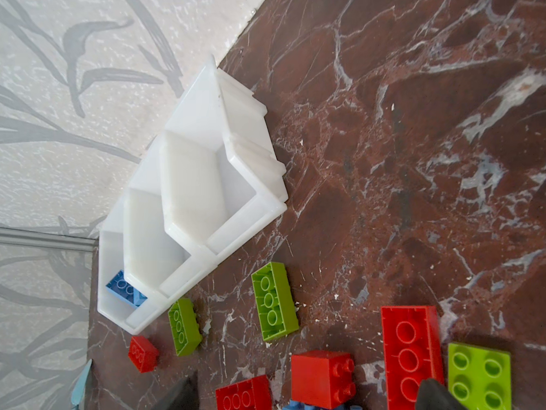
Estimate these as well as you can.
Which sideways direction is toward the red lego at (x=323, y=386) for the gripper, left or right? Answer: right
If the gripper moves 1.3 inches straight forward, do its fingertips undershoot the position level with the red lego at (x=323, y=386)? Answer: yes
